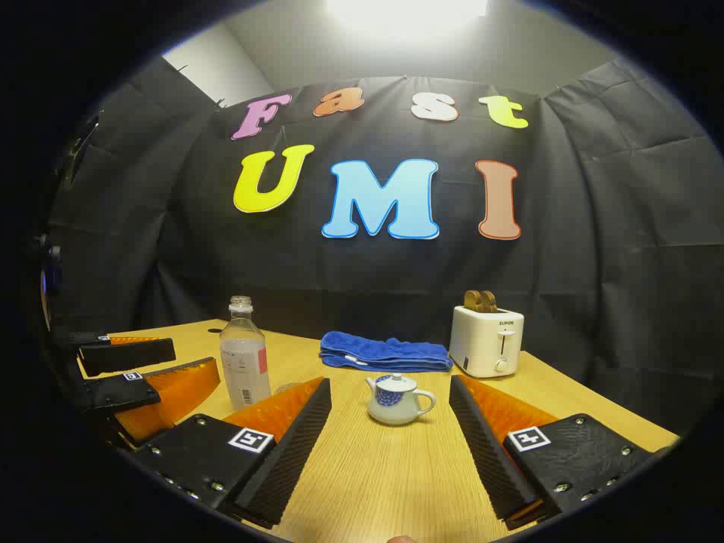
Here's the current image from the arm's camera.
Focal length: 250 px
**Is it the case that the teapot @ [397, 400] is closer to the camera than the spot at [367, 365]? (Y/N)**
Y

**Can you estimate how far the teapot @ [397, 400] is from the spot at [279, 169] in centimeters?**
82.9 cm

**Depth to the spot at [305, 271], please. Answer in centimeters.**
70.6 cm

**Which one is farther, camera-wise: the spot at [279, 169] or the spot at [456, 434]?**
the spot at [279, 169]

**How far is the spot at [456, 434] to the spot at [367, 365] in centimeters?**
28.6 cm

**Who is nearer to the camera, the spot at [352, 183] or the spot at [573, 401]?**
the spot at [573, 401]

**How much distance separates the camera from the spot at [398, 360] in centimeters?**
49.0 cm

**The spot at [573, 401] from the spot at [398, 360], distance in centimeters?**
37.7 cm

